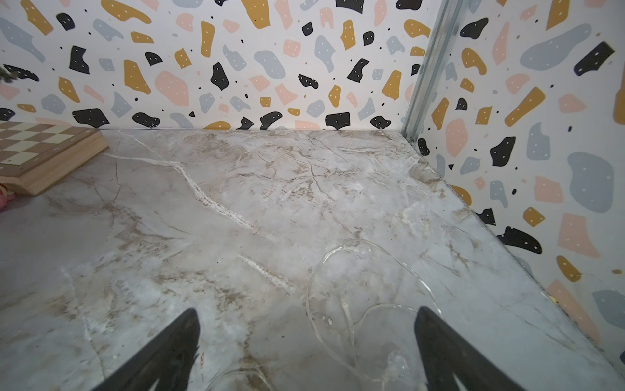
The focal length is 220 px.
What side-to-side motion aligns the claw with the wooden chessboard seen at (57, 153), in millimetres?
About 329 mm to the left.
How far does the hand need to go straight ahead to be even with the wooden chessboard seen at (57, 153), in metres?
Around 0.211 m to go.
